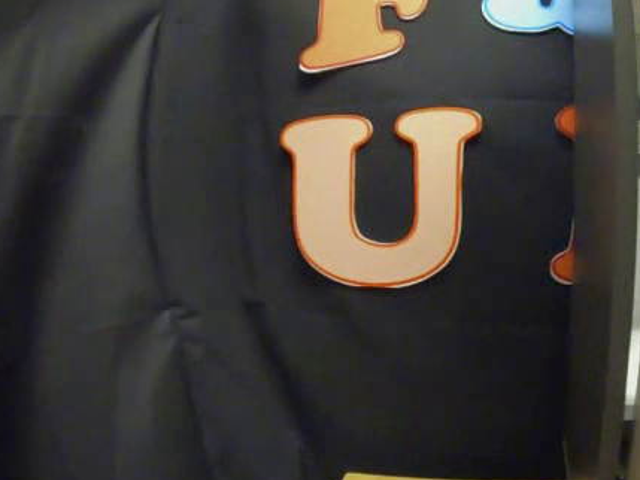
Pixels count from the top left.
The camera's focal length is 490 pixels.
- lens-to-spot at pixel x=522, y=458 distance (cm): 66
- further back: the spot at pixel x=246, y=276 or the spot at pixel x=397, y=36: spot at pixel x=246, y=276
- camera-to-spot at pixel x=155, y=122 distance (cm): 81
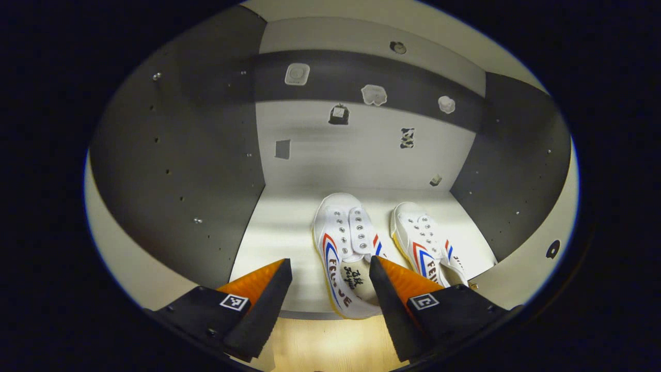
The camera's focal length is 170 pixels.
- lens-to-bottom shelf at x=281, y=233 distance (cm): 27
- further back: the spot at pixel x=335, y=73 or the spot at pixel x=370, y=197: spot at pixel x=370, y=197
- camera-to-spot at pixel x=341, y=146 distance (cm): 33
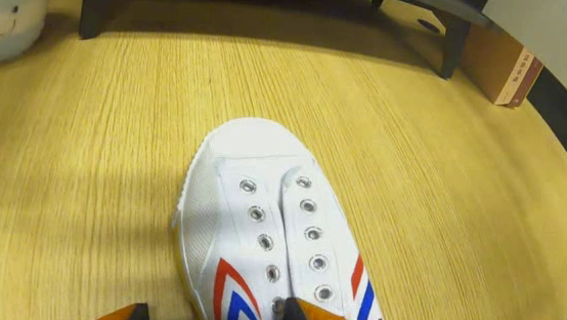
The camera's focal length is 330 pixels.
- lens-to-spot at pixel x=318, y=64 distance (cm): 34
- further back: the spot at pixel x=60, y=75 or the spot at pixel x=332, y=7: spot at pixel x=332, y=7
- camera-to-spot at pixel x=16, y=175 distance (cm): 17
